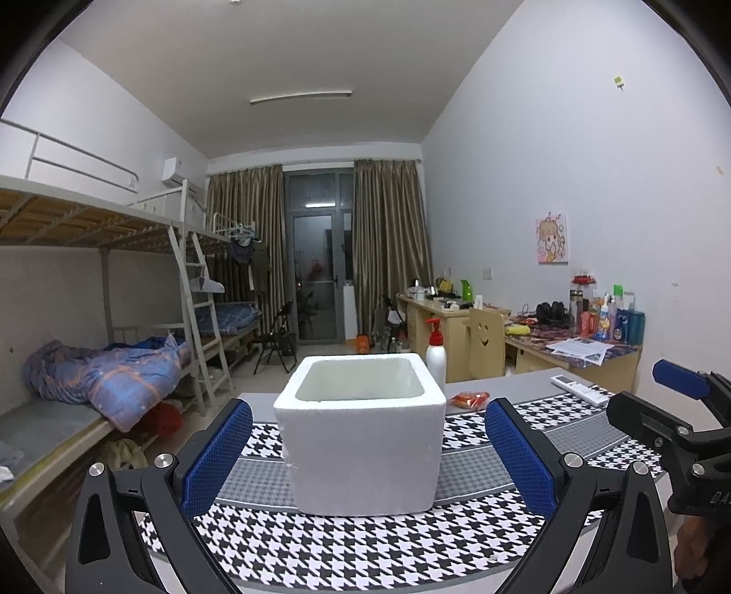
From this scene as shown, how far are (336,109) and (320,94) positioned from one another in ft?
1.518

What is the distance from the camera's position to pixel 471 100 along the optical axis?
6.752 ft

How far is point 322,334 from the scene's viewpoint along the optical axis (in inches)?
166.45

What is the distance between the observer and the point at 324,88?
2.324 metres

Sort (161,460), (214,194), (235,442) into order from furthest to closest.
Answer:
1. (214,194)
2. (235,442)
3. (161,460)

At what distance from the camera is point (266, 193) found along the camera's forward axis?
12.053 ft

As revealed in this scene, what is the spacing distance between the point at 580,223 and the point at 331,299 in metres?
3.469

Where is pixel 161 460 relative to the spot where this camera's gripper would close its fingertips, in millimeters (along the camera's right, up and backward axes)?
(-63, -9, 70)

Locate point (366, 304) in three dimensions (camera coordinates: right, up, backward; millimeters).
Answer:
(-25, 193, -3998)

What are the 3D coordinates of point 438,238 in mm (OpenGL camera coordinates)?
(942, 1076, -3614)

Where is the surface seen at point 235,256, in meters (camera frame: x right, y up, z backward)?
(-1.461, 0.681, -2.793)

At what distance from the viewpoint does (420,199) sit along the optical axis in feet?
12.842

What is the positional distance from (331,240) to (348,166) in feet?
3.875

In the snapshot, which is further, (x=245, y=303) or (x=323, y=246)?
(x=323, y=246)

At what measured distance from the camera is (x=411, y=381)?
0.381m

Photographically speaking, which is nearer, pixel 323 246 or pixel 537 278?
pixel 537 278

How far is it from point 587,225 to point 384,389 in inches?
58.96

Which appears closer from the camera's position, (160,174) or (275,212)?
(160,174)

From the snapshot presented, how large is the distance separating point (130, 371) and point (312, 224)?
344.2 centimetres

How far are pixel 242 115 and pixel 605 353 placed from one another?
13.308ft

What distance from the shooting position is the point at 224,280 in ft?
12.326

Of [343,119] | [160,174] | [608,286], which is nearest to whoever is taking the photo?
[608,286]

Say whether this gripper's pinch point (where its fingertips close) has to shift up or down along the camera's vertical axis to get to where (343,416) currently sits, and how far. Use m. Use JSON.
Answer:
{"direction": "down", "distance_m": 0.060}

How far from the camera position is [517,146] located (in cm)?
159.8

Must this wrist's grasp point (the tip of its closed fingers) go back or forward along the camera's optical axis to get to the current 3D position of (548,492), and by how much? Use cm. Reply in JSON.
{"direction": "back", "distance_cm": 7.3}

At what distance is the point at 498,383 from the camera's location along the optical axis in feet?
2.203

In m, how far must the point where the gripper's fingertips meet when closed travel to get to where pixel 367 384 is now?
0.296
